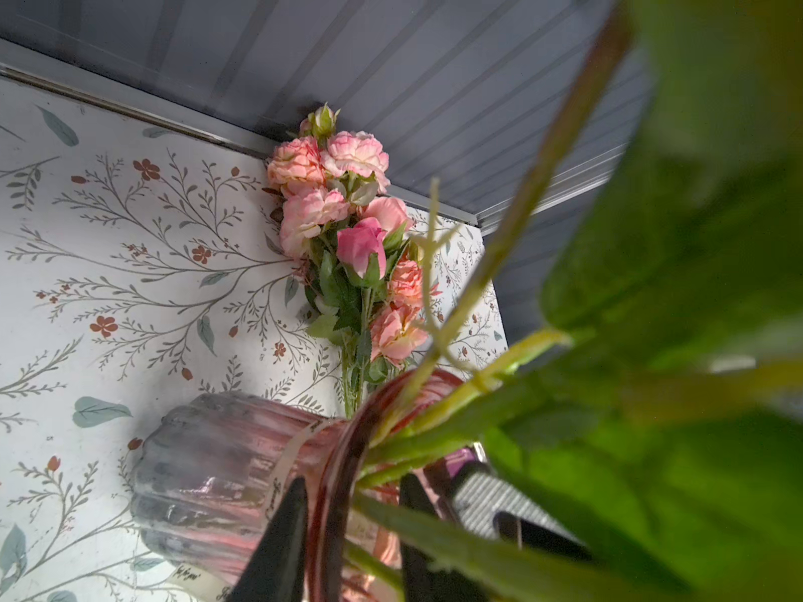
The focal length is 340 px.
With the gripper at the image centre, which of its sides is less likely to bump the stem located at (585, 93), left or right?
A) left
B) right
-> A) left
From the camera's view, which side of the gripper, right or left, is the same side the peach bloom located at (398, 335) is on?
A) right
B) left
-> A) right
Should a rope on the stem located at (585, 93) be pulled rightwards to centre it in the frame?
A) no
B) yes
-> A) no
